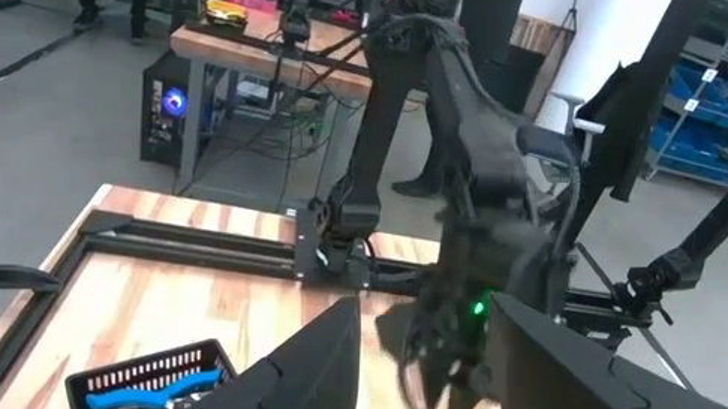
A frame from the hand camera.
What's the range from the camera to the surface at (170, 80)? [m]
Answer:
2.470 meters
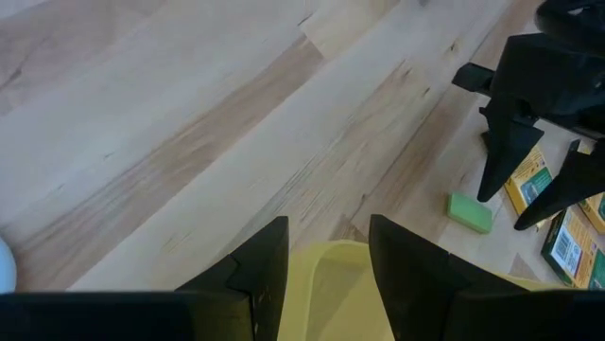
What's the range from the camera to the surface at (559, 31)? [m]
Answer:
0.164 meters
